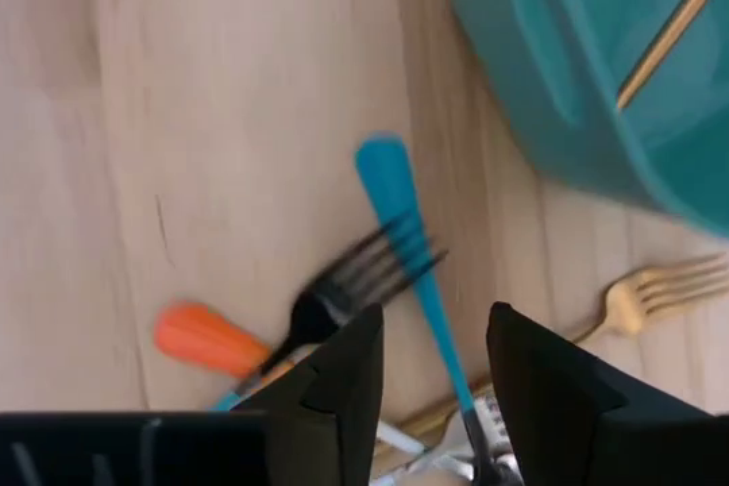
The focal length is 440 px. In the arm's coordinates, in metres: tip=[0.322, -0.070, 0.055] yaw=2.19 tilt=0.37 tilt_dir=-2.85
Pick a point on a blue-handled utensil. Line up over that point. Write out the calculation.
Blue-handled utensil: at (400, 218)
Spot straight below the gripper: (405, 291)
Gap right in the picture ≈ -0.003 m
Gap up in the picture ≈ 0.029 m
Picture right, in the arm's axes = (cos(yaw), sin(yaw)) = (cos(2.19), sin(2.19)) = (-0.580, 0.814)
Picture up, in the arm's axes = (-sin(yaw), cos(yaw)) = (-0.814, -0.580)
Move = gap right * picture right + gap up * picture up = -0.003 * (-0.580, 0.814) + 0.029 * (-0.814, -0.580) = (-0.022, -0.019) m
Goal = tip + move = (0.322, -0.070) + (-0.022, -0.019) = (0.300, -0.089) m
Length of the move = sqrt((-0.022)^2 + (-0.019)^2) = 0.029 m
Lined up before moving (within 0.02 m)? 0.029 >= 0.02, so no
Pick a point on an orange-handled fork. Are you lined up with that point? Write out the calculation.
Orange-handled fork: at (211, 339)
Spot straight below the gripper: (405, 291)
Gap right in the picture ≈ -0.074 m
Gap up in the picture ≈ -0.017 m
Picture right, in the arm's axes = (cos(yaw), sin(yaw)) = (cos(2.19), sin(2.19)) = (-0.580, 0.814)
Picture up, in the arm's axes = (-sin(yaw), cos(yaw)) = (-0.814, -0.580)
Move = gap right * picture right + gap up * picture up = -0.074 * (-0.580, 0.814) + (-0.017) * (-0.814, -0.580) = (0.057, -0.050) m
Goal = tip + move = (0.322, -0.070) + (0.057, -0.050) = (0.379, -0.120) m
Length of the move = sqrt(0.057^2 + (-0.050)^2) = 0.076 m
Lined up (within 0.02 m)? 0.076 >= 0.02, so no
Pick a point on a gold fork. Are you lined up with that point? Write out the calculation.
Gold fork: at (652, 300)
Spot straight below the gripper: (405, 291)
Gap right in the picture ≈ 0.108 m
Gap up in the picture ≈ -0.006 m
Picture right, in the arm's axes = (cos(yaw), sin(yaw)) = (cos(2.19), sin(2.19)) = (-0.580, 0.814)
Picture up, in the arm's axes = (-sin(yaw), cos(yaw)) = (-0.814, -0.580)
Move = gap right * picture right + gap up * picture up = 0.108 * (-0.580, 0.814) + (-0.006) * (-0.814, -0.580) = (-0.058, 0.091) m
Goal = tip + move = (0.322, -0.070) + (-0.058, 0.091) = (0.264, 0.021) m
Length of the move = sqrt((-0.058)^2 + 0.091^2) = 0.108 m
Lined up (within 0.02 m)? 0.108 >= 0.02, so no
